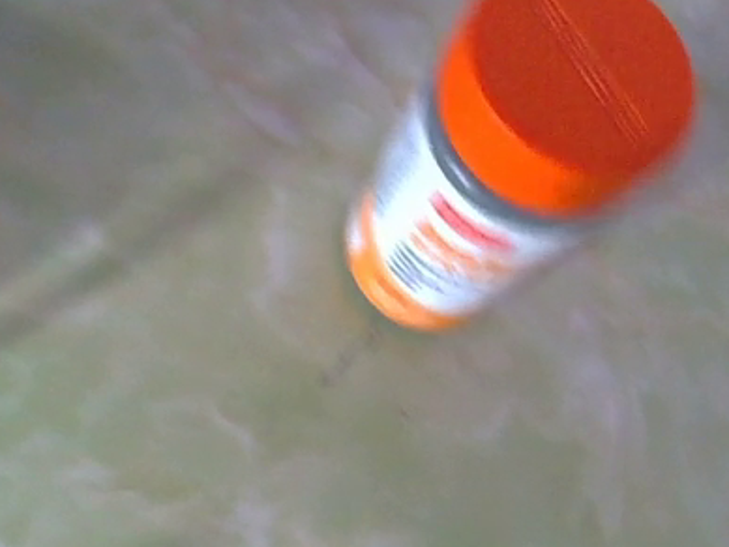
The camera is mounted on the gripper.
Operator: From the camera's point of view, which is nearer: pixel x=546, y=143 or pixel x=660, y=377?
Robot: Going with pixel x=546, y=143.
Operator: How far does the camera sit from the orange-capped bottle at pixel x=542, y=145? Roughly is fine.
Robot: Looks like 140 millimetres.
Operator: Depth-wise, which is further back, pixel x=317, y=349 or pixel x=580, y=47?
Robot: My answer is pixel x=317, y=349.
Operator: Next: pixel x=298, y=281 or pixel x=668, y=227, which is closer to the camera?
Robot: It's pixel x=298, y=281.
